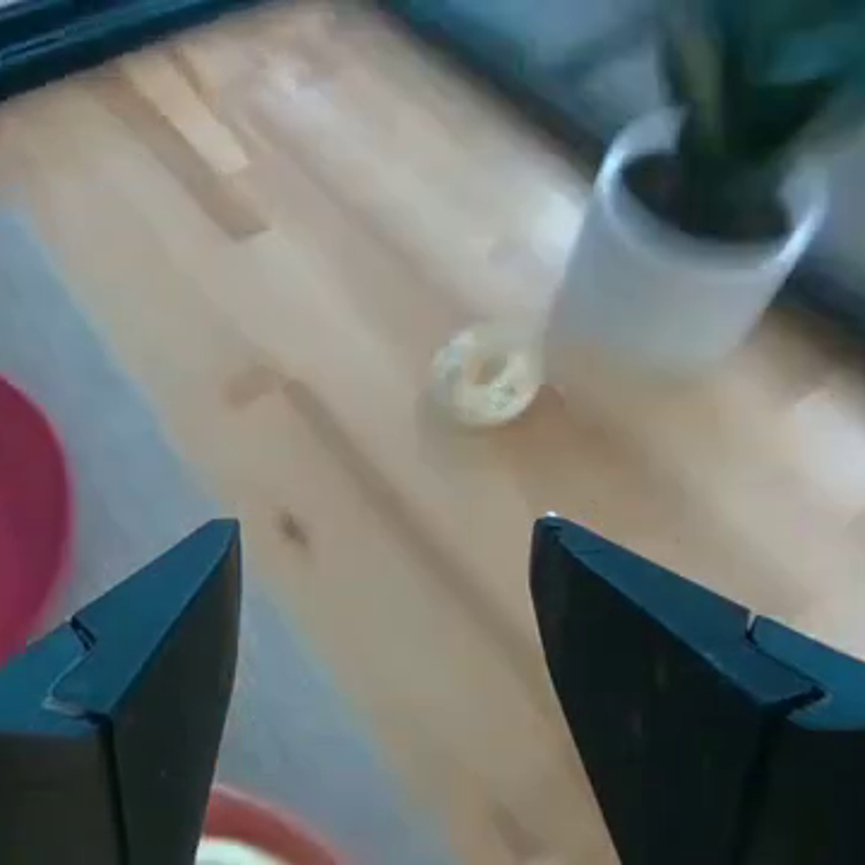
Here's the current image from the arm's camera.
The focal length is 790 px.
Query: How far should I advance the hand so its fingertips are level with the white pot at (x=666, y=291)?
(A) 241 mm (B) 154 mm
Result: A
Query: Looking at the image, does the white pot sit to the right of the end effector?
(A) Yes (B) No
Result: A
